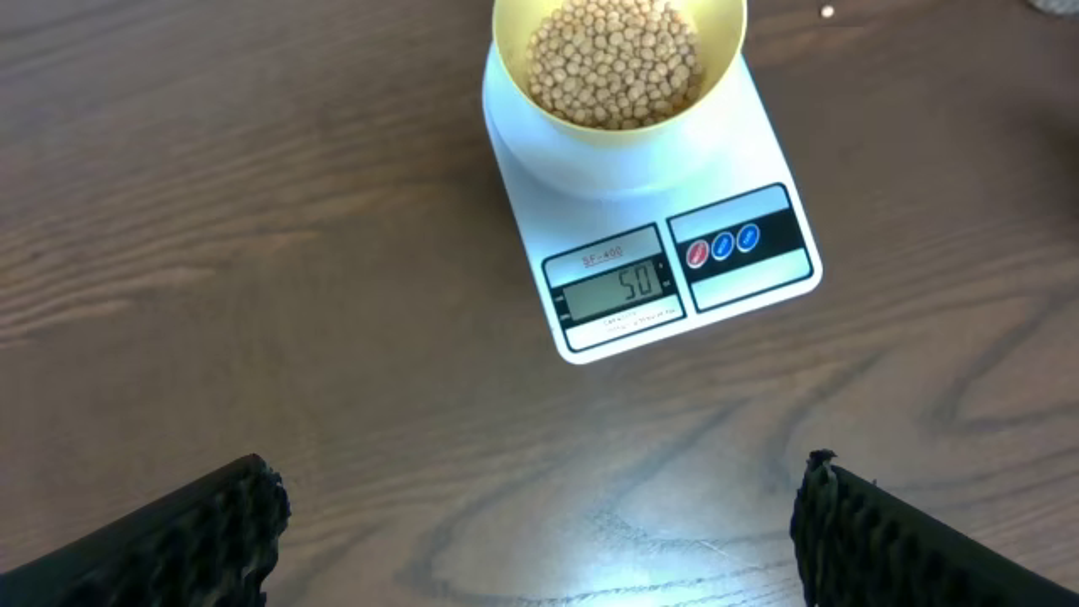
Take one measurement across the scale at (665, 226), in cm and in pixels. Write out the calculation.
True span ≈ 15.1 cm
Edge pixels: (514, 213), (773, 131)
Span in pixels = √((773 - 514)² + (213 - 131)²) = 272 px
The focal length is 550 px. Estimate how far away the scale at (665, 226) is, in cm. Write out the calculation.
Distance = focal length × true span / span in pixels = 550 × 15.1 / 272 = 30.5 cm
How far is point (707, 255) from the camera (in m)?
0.301
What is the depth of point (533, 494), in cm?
31.2
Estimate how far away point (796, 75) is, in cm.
33.0
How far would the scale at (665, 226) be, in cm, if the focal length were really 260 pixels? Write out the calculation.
Distance = focal length × true span / span in pixels = 260 × 15.1 / 272 = 14.4 cm
